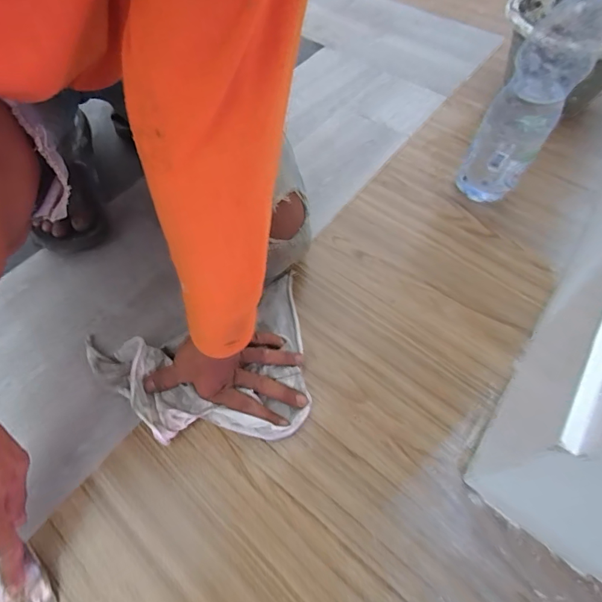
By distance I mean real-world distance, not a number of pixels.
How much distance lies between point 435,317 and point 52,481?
0.497m

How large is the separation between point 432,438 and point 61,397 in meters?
0.439

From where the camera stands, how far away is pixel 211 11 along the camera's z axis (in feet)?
0.588

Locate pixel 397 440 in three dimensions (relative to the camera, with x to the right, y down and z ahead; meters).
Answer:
(0.105, 0.152, 0.512)

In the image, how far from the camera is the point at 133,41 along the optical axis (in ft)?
0.658

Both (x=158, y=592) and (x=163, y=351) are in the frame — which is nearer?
(x=158, y=592)

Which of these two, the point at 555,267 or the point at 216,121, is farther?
the point at 555,267

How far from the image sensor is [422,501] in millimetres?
486

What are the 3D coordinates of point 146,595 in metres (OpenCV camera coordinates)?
(-0.149, 0.274, 0.425)

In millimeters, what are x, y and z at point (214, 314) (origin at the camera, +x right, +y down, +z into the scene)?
(-77, 10, 366)

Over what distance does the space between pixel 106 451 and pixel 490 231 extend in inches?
24.30

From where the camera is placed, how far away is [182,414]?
479 mm

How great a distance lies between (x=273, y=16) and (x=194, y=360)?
340 millimetres

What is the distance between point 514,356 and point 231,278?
1.342ft

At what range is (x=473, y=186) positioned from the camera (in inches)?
26.65

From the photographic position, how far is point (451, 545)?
1.541ft

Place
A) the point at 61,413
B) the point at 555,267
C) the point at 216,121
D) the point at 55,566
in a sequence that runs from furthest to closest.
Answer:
the point at 555,267 → the point at 61,413 → the point at 55,566 → the point at 216,121

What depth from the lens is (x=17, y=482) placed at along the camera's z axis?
369mm

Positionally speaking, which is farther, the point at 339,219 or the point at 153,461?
the point at 339,219

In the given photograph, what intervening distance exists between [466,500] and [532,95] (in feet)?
1.588

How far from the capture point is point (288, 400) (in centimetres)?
51.1

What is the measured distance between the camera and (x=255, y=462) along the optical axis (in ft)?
1.602

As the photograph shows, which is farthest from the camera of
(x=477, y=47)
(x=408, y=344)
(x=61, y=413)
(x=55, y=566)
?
(x=477, y=47)
